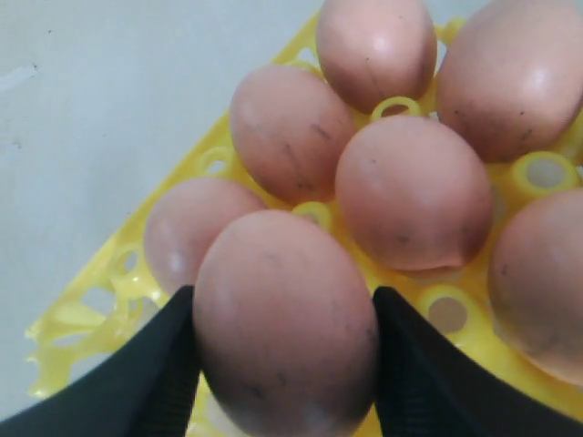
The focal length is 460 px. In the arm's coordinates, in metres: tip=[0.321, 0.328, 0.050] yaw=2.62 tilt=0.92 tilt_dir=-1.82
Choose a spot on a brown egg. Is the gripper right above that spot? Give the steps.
Brown egg: pixel (284, 319)
Where the gripper would land: (290, 329)
Offset right in the picture ≈ 0.010 m
Offset up in the picture ≈ -0.007 m (measured in the arm's xy plane; from this camera angle, the point appears above the landing spot)
Picture right, in the arm's axes = (cos(yaw), sin(yaw)) = (cos(2.62), sin(2.62)) = (-0.867, 0.498)
Picture up, in the arm's axes = (-sin(yaw), cos(yaw)) = (-0.498, -0.867)
Move = offset right · picture right + offset up · picture up = 0.010 · (-0.867, 0.498) + (-0.007) · (-0.498, -0.867) = (-0.005, 0.011) m
Target = tip + move = (0.321, 0.328) + (-0.005, 0.011) = (0.316, 0.339) m
Distance to move = √((-0.005)² + 0.011²) = 0.012 m
Lined up (within 0.02 m)? 0.012 < 0.02, so yes
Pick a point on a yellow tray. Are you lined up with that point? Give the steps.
Yellow tray: pixel (101, 314)
Where the gripper would land: (290, 329)
Offset right in the picture ≈ -0.093 m
Offset up in the picture ≈ 0.023 m
Picture right, in the arm's axes = (cos(yaw), sin(yaw)) = (cos(2.62), sin(2.62)) = (-0.867, 0.498)
Picture up, in the arm's axes = (-sin(yaw), cos(yaw)) = (-0.498, -0.867)
Move = offset right · picture right + offset up · picture up = -0.093 · (-0.867, 0.498) + 0.023 · (-0.498, -0.867) = (0.069, -0.066) m
Target = tip + move = (0.321, 0.328) + (0.069, -0.066) = (0.390, 0.262) m
Distance to move = √(0.069² + (-0.066)²) = 0.095 m
Lined up (within 0.02 m)? 0.095 ≥ 0.02, so no
